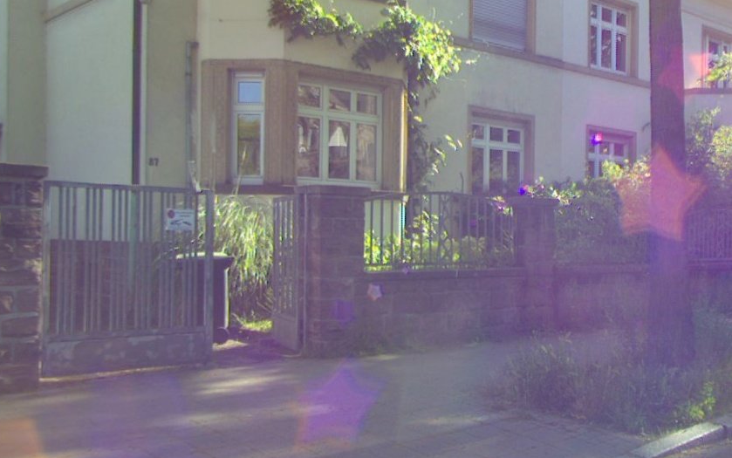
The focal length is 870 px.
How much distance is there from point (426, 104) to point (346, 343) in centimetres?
840

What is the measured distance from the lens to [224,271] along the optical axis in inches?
422

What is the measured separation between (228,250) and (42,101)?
755cm

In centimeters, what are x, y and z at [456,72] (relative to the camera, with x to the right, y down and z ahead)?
(187, -305, 1750)

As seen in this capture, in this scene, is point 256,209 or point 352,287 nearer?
point 352,287

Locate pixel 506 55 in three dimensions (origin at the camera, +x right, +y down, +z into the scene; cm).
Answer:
(304, -359, 1843)

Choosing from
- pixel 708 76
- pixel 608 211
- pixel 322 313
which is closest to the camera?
pixel 322 313

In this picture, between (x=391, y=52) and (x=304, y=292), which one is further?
(x=391, y=52)

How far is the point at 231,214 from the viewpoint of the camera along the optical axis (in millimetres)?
12663

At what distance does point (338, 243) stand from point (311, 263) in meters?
0.36

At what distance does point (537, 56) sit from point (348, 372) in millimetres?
12529

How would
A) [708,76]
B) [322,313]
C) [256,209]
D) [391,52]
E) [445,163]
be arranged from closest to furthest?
1. [322,313]
2. [256,209]
3. [391,52]
4. [445,163]
5. [708,76]

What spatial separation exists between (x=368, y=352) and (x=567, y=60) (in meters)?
12.3

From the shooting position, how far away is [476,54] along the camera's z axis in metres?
17.9

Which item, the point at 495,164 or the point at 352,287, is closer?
the point at 352,287

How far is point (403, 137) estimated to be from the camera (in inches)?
606

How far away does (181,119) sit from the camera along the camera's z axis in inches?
542

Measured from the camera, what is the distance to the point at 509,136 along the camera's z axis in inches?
757

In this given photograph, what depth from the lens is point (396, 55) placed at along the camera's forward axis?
14.8 meters

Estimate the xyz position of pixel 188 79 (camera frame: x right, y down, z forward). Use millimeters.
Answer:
(-2726, -2233, 13745)

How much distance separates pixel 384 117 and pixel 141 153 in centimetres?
404

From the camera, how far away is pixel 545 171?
19248 mm

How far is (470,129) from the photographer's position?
17.8m
